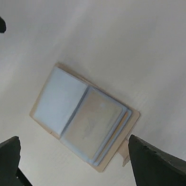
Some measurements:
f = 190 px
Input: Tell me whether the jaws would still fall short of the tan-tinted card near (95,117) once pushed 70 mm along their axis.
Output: Yes.
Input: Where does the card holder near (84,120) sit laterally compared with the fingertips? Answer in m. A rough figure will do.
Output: 0.01 m to the right.
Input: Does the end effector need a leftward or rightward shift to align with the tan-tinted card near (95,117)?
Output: Right.
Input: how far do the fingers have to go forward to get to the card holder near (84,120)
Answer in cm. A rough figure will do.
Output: 9 cm.
